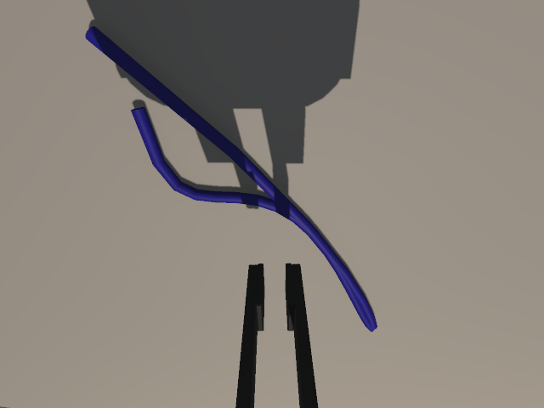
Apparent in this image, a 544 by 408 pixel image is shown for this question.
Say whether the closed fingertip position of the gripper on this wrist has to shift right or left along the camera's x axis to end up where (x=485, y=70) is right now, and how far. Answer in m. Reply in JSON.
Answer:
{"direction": "right", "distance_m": 0.085}

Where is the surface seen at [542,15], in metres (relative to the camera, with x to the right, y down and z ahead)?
(0.099, -0.069, 0.097)

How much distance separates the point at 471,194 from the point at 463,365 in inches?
6.62

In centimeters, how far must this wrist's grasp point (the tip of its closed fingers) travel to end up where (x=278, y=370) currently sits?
15.8

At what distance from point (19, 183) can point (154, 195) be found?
0.07 meters

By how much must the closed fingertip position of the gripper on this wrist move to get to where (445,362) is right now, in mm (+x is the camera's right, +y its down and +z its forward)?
(140, 97, 98)

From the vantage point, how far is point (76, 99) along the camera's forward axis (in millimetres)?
117

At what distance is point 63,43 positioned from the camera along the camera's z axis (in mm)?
106

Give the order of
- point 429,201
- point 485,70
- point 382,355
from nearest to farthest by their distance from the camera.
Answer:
point 485,70 < point 429,201 < point 382,355

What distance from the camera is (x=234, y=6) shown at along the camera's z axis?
0.322 feet

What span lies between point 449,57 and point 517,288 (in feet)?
0.51

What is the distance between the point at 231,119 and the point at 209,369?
217mm

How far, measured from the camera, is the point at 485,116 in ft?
0.38

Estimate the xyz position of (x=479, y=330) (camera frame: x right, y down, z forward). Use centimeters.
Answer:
(15.1, 9.2, 19.3)

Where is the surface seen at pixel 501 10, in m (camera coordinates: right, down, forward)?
(0.084, -0.070, 0.097)

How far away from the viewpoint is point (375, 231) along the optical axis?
0.491 feet

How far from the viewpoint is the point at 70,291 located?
0.18 metres

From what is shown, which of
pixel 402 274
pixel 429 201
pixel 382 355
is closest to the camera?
pixel 429 201

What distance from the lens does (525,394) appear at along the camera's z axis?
0.784 ft

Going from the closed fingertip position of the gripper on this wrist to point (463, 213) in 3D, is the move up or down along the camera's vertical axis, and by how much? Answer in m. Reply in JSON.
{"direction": "up", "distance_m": 0.027}

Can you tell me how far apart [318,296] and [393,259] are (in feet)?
0.18

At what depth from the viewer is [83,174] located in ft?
0.45

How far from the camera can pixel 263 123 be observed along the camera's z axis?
120mm

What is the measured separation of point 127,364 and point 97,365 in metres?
0.03

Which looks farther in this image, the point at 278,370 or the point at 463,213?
the point at 278,370

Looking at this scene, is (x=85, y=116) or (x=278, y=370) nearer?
(x=85, y=116)

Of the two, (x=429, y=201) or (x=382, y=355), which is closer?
(x=429, y=201)
